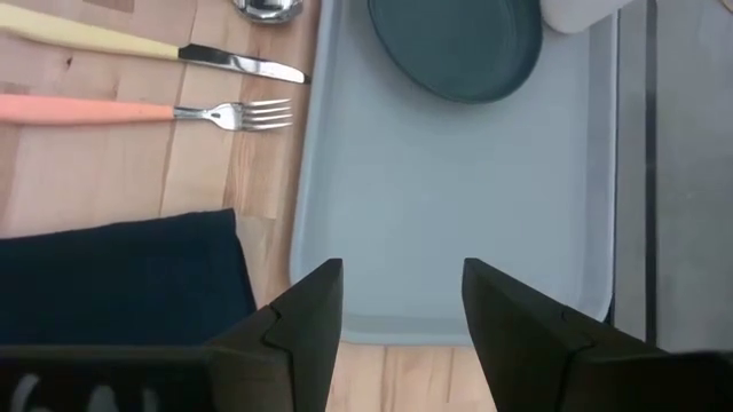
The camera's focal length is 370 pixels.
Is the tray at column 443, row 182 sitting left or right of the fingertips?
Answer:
right
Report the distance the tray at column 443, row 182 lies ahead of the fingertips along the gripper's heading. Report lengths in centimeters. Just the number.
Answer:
26.0
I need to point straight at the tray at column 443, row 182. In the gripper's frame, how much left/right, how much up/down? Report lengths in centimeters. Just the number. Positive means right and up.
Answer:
[6.6, -5.2]
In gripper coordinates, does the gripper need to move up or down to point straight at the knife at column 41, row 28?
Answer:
up
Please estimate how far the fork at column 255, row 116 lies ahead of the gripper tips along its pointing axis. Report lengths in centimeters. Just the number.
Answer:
22.7
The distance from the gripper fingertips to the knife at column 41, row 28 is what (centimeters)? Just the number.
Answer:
31.9
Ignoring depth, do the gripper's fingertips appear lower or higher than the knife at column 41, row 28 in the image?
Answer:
lower
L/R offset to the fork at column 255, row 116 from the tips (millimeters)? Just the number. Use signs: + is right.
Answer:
-105
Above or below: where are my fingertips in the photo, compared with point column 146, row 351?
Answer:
above
